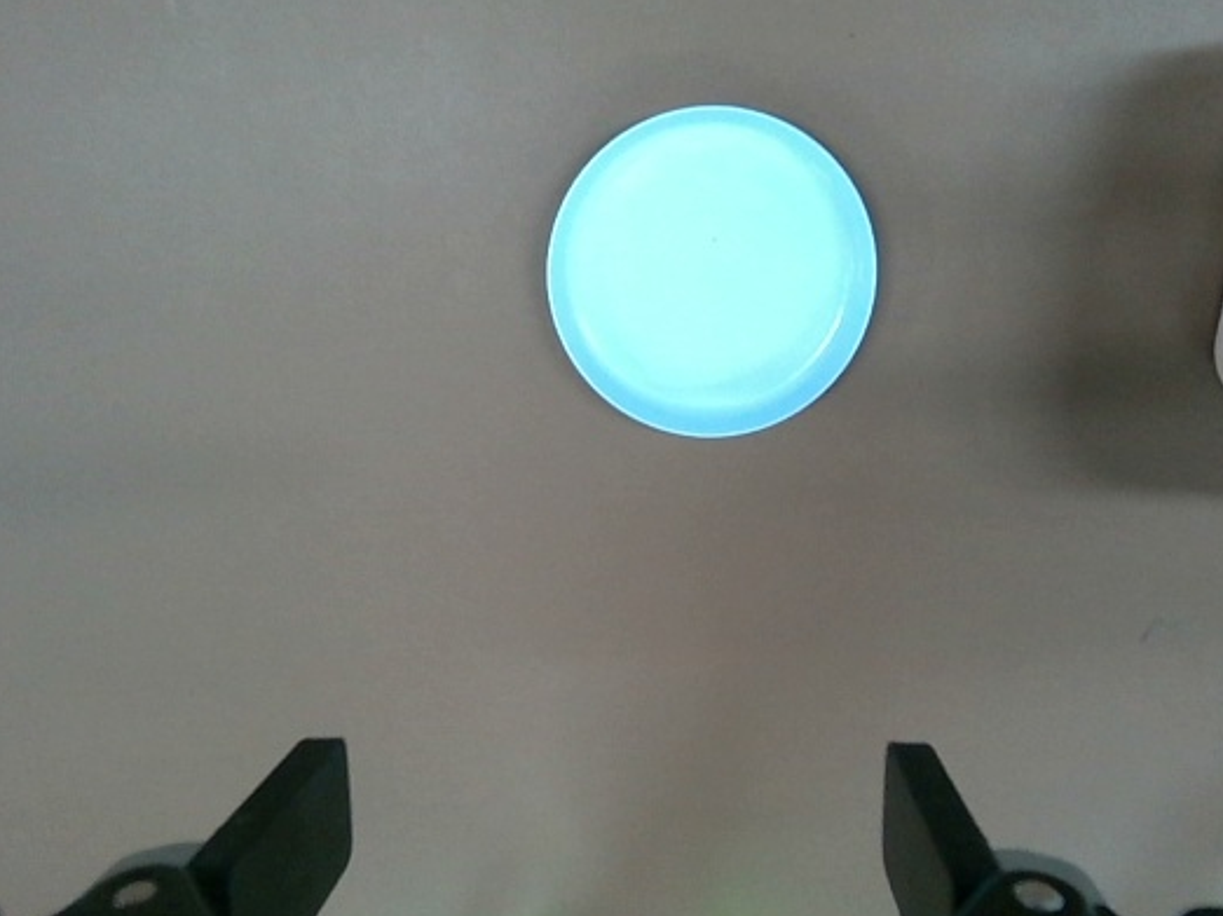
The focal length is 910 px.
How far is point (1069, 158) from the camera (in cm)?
50.4
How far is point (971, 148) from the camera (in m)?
0.504
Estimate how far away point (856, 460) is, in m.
0.564
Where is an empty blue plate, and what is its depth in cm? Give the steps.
Location: (713, 270)
Opposite edges: (547, 271), (877, 271)
Size in pixels = 877 - 547 = 330 px
True size ≈ 18.7 cm
Depth = focal length × true size / size in pixels = 910 × 18.7 / 330 = 51.6 cm
